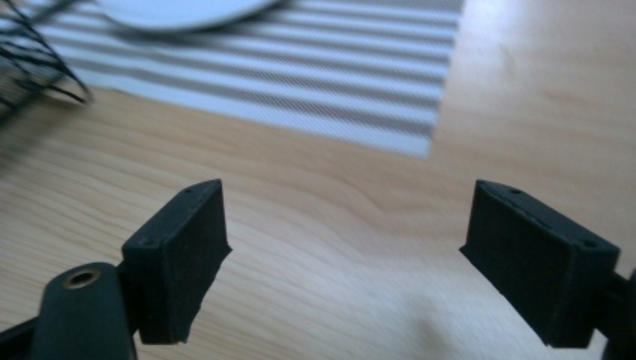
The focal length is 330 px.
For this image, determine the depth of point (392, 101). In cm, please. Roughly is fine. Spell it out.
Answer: twenty centimetres
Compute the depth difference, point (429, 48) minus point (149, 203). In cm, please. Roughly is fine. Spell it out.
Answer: five centimetres
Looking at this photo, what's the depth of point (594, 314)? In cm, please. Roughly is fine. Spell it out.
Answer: seven centimetres
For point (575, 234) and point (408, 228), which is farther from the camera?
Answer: point (408, 228)
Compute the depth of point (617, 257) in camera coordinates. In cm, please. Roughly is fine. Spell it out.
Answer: six centimetres
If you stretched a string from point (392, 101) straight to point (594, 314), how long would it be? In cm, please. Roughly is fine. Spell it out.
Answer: sixteen centimetres
